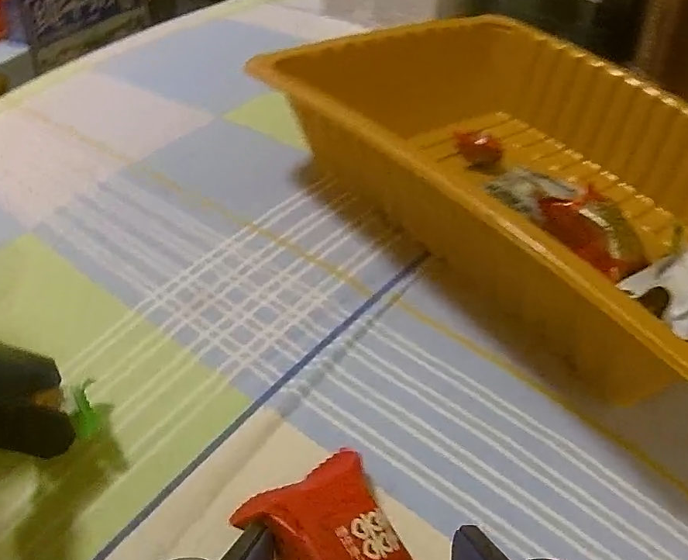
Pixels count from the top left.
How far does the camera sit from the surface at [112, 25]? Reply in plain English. From the lens, the surface at [112, 25] is about 33.4 inches away.
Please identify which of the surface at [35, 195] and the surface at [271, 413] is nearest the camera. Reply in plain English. Checking the surface at [35, 195] against the surface at [271, 413], the one with less depth is the surface at [271, 413].
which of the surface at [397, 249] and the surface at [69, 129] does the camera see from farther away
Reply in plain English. Comparing the surface at [397, 249] with the surface at [69, 129], the object at greater depth is the surface at [69, 129].
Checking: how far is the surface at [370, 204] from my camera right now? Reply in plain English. Relative to the camera, the surface at [370, 204] sits at a depth of 11.8 inches.
